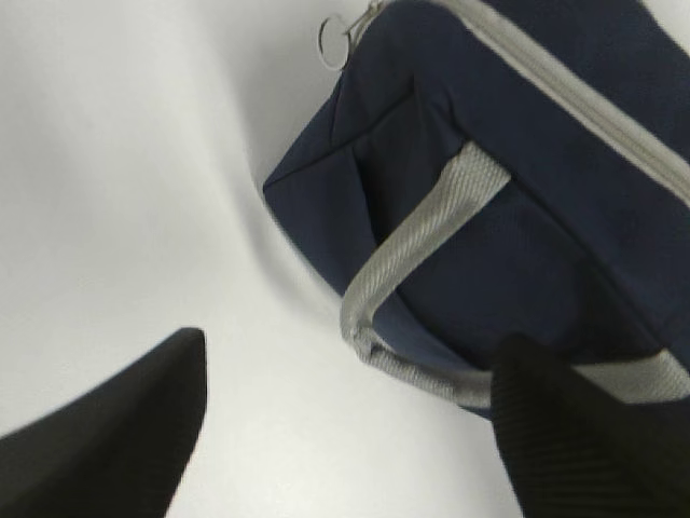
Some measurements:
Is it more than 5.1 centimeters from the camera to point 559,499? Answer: yep
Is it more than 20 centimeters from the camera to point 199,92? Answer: yep
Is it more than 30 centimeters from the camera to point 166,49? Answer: yep
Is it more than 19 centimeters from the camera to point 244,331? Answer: yep
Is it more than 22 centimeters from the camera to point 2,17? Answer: yep
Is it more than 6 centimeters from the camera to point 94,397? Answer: yep
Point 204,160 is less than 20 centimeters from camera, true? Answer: nope
